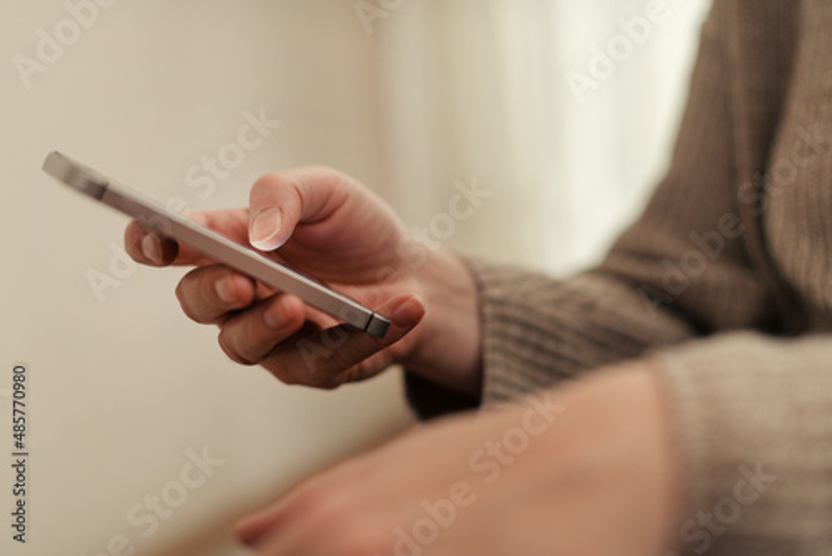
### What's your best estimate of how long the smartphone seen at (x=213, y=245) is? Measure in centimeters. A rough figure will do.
That's around 13 centimetres.

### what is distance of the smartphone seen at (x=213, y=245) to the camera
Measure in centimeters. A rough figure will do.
About 33 centimetres.

